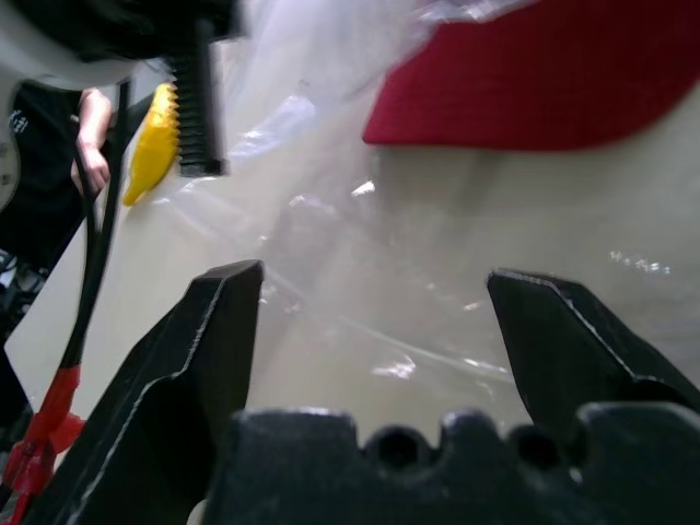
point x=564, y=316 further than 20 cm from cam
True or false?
false

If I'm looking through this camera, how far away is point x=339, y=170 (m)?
0.221 m

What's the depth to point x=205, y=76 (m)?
0.122 m

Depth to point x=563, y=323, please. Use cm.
7.1 cm

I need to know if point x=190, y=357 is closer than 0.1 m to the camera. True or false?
true

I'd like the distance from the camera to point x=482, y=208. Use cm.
15.5 cm

